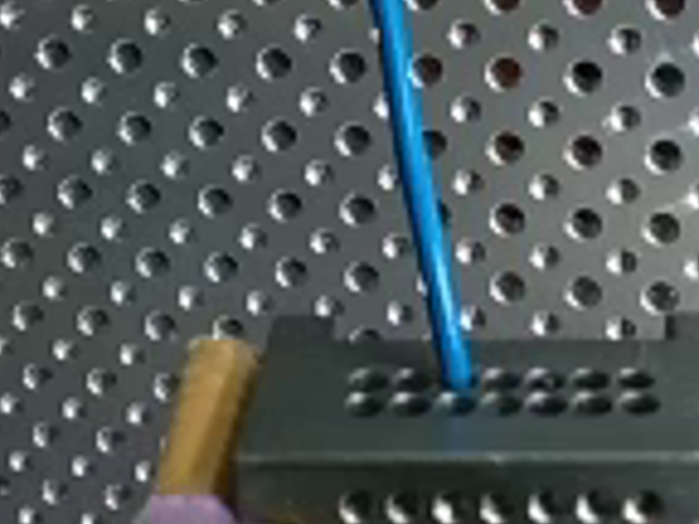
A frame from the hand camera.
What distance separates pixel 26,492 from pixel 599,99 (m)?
Looks like 0.220 meters.
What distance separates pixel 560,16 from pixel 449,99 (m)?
Looks like 0.036 meters.
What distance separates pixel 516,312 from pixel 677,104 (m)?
Looks like 0.074 meters.
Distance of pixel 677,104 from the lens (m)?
I'd say 0.350 meters.
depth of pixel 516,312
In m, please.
0.388 meters, roughly.
